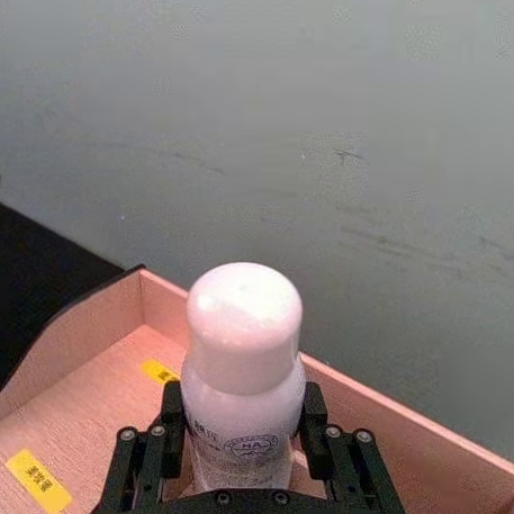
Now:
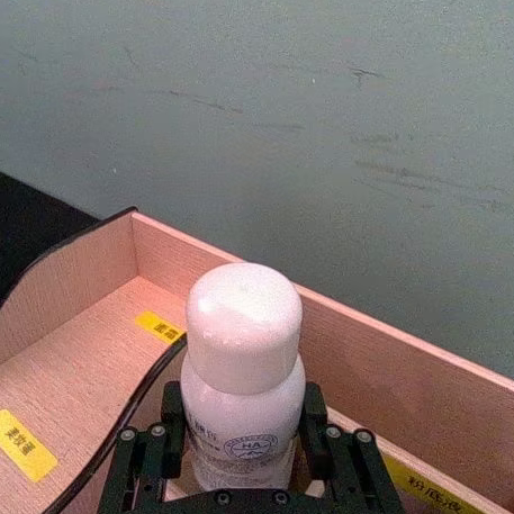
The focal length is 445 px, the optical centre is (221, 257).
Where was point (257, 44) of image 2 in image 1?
[254, 121]
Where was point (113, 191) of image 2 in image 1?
[120, 235]
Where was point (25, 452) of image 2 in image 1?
[43, 489]
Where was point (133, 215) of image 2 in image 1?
[141, 272]
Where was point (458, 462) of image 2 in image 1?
[422, 505]
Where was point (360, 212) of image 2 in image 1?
[344, 270]
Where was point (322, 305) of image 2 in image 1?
[304, 363]
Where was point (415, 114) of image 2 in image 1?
[390, 191]
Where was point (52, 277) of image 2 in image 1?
[69, 329]
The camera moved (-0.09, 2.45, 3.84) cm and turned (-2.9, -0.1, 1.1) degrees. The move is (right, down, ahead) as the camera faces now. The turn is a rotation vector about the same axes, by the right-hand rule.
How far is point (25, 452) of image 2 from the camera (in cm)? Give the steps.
In image 1: (43, 489)
Lens distortion: small
Corrected for the turn = (43, 489) rotated by (2.9, 0.1, -1.1) degrees = (52, 464)
Parallax in x = 52 - 25 = 27 px
Pixels from centre = 52 - 221 = -169 px
Depth = (focal length * move right - pixels from centre * move ahead) / parallax = (445 * (-0.09) - (-169) * 3.84) / 27 = (-40.05 - (-648.96)) / 27 = 608.91 / 27 = 22.6 cm
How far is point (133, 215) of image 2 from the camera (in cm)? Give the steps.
In image 1: (141, 272)
Lens distortion: small
Corrected for the turn = (141, 272) rotated by (2.9, 0.1, -1.1) degrees = (142, 251)
Parallax in y = 251 - 215 = 36 px
Pixels from centre = 251 - 257 = -6 px
Depth = (focal length * move down - pixels from centre * move ahead) / parallax = (445 * 2.45 - (-6) * 3.84) / 36 = (1090.25 - (-23.04)) / 36 = 1113.29 / 36 = 30.9 cm
